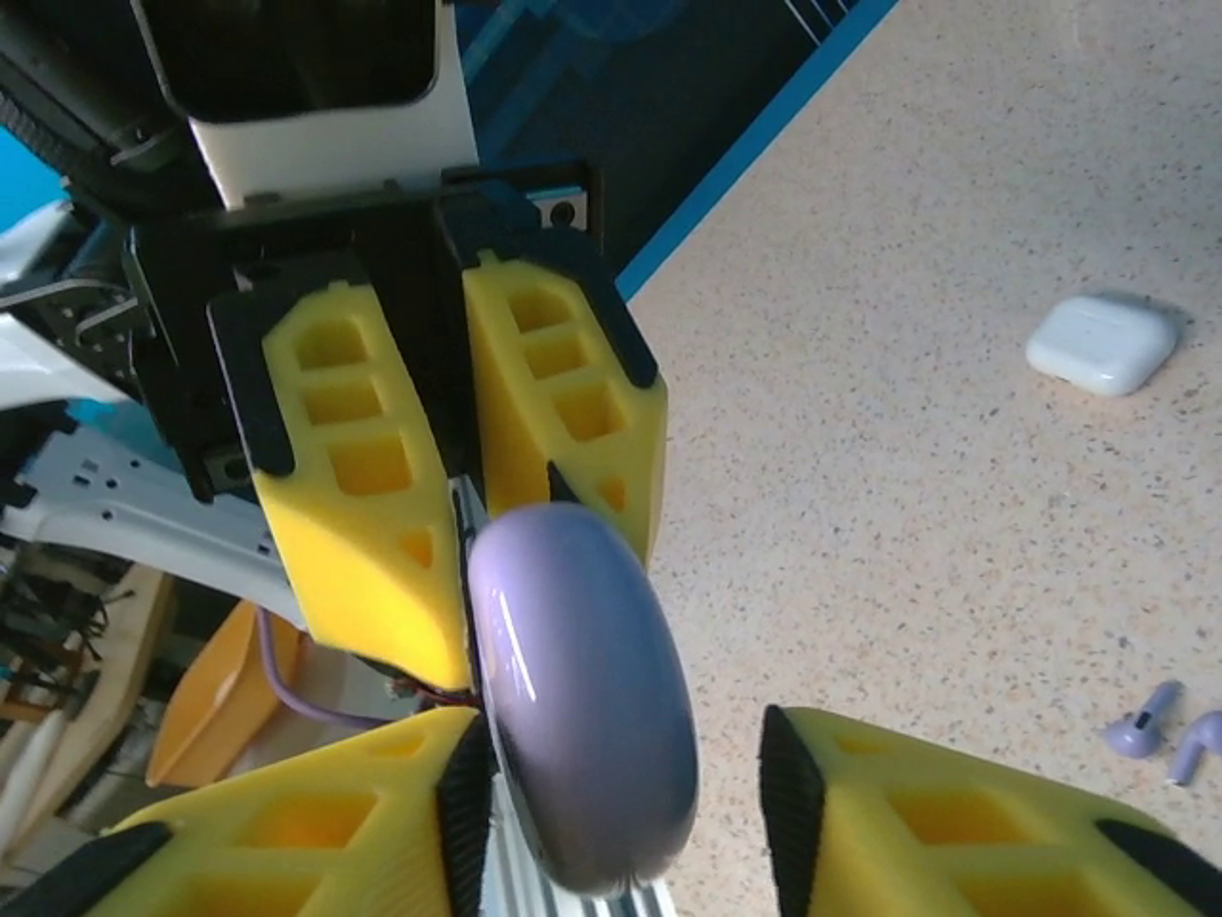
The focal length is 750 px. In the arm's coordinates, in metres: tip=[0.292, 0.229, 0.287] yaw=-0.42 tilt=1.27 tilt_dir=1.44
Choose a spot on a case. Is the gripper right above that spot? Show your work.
Case: pixel (583, 717)
Spot straight below the gripper: (624, 744)
Error right in the image ≈ 0.008 m, ignoring height (the point only appears left of the landing spot because of the viewpoint)
Error up in the image ≈ -0.003 m
Image right, in the arm's axes = (cos(yaw), sin(yaw)) = (cos(-0.42), sin(-0.42)) = (0.913, -0.408)
Image up, in the arm's axes = (-sin(yaw), cos(yaw)) = (0.408, 0.913)
Move = error right × image right + error up × image up = 0.008 × (0.913, -0.408) + (-0.003) × (0.408, 0.913) = (0.006, -0.006) m
Goal = tip + move = (0.292, 0.229) + (0.006, -0.006) = (0.298, 0.223) m
Distance to move = √(0.006² + (-0.006)²) = 0.008 m
Lined up (within 0.02 m)? 0.008 < 0.02, so yes
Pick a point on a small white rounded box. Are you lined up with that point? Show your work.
Small white rounded box: pixel (1102, 344)
Spot straight below the gripper: (624, 744)
Error right in the image ≈ 0.074 m
Error up in the image ≈ 0.236 m
Image right, in the arm's axes = (cos(yaw), sin(yaw)) = (cos(-0.42), sin(-0.42)) = (0.913, -0.408)
Image up, in the arm's axes = (-sin(yaw), cos(yaw)) = (0.408, 0.913)
Move = error right × image right + error up × image up = 0.074 × (0.913, -0.408) + 0.236 × (0.408, 0.913) = (0.164, 0.185) m
Goal = tip + move = (0.292, 0.229) + (0.164, 0.185) = (0.456, 0.414) m
Distance to move = √(0.164² + 0.185²) = 0.247 m
Lined up (within 0.02 m)? 0.247 ≥ 0.02, so no
